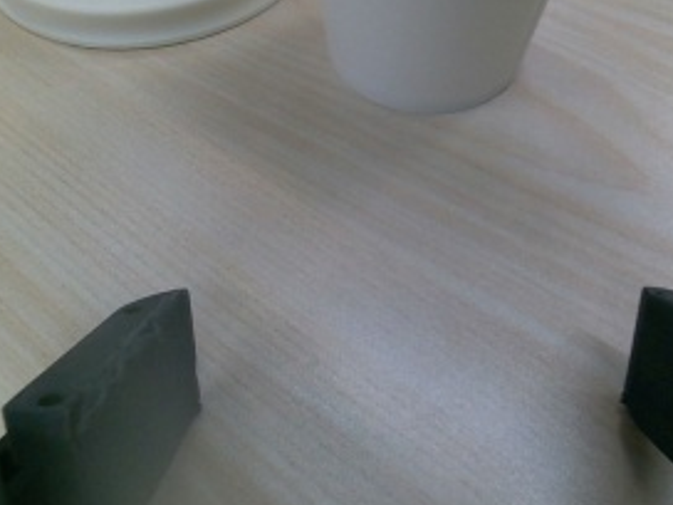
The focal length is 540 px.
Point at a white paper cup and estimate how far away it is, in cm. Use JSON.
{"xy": [426, 45], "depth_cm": 12.2}
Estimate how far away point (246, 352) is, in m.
0.108
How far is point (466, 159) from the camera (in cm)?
13.2
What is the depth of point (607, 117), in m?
0.139
